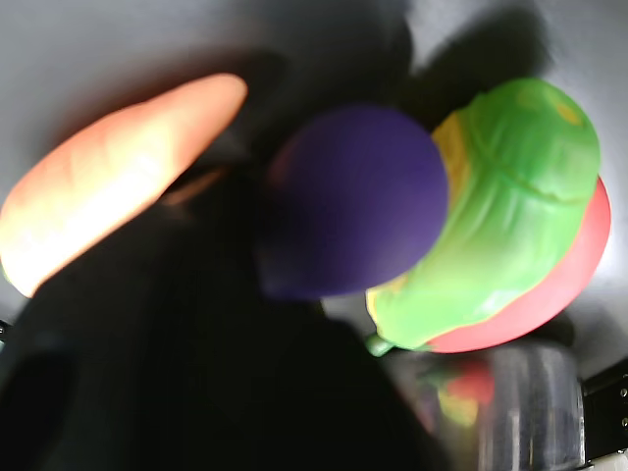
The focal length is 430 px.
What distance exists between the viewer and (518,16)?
0.09 metres

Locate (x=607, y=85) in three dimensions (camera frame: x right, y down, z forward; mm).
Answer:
(96, -48, 95)

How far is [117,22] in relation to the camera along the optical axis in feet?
0.34

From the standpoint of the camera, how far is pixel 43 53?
0.11m

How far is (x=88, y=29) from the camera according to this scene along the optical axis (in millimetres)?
104

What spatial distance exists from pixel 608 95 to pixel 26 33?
0.20 m

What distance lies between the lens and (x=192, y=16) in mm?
102

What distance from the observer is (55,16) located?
0.325 feet

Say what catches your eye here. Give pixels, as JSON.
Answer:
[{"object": "brinjal", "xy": [356, 200]}]

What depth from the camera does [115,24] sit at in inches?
4.08

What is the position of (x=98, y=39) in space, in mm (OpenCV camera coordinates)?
(-65, -63, 107)

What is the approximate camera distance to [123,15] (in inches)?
4.00
